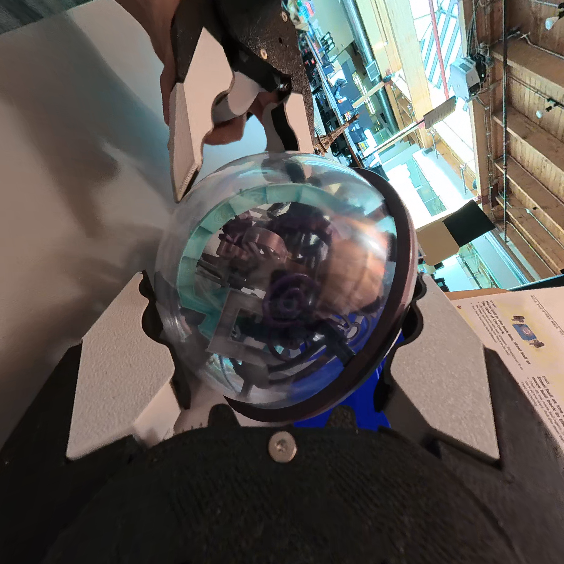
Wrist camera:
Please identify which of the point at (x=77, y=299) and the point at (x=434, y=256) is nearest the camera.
the point at (x=77, y=299)
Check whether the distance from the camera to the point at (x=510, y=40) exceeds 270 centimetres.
yes
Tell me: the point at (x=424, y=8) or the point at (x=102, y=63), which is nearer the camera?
the point at (x=102, y=63)
